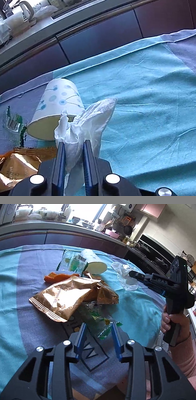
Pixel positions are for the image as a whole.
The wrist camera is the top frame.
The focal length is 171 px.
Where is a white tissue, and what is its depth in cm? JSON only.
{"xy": [90, 115], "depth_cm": 14.0}
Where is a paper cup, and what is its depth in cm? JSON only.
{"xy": [56, 107], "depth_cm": 21.4}
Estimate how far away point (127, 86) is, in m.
0.25
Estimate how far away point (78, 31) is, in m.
0.61
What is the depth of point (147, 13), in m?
0.60
